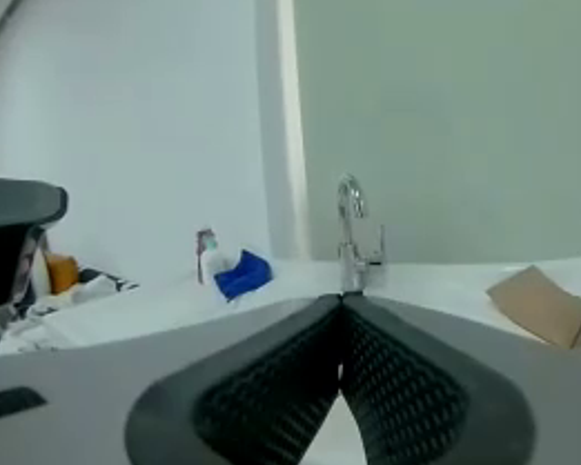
1. How far from the camera would you say the spot at x=248, y=292 is, in mm? Number only.
876
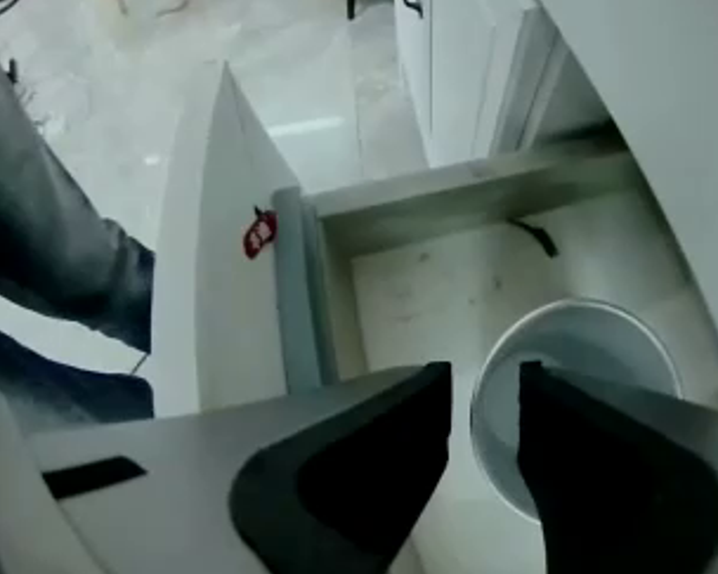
2. How far from the camera would you say the red sticker at x=256, y=235 is, in mm? Number only.
137
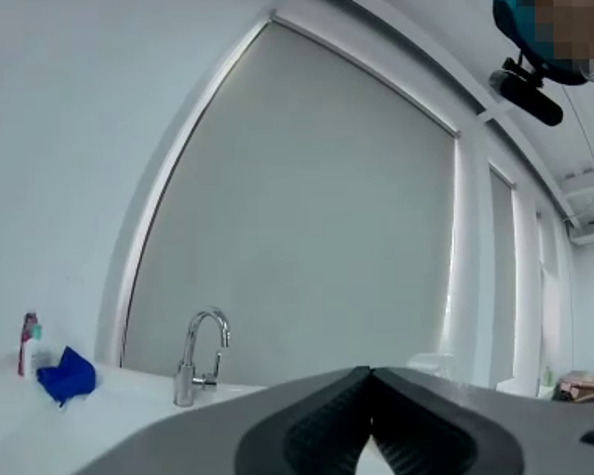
3. How far from the camera would you say the tap at x=184, y=385 is, in mm? Number only.
532
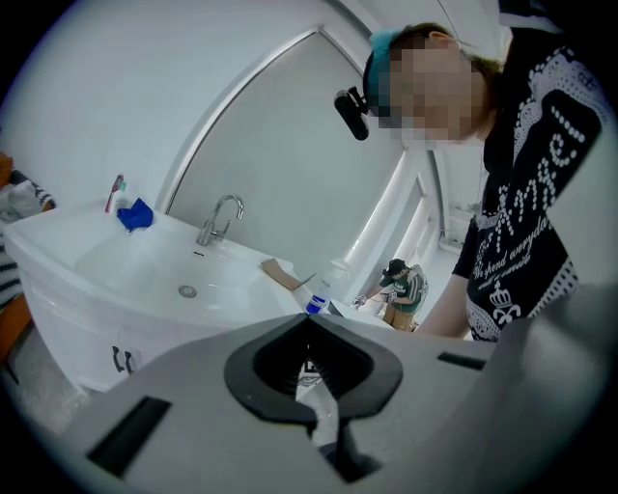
4. How far from the camera would you say the spot at x=325, y=157 is, in mm? Number only.
995
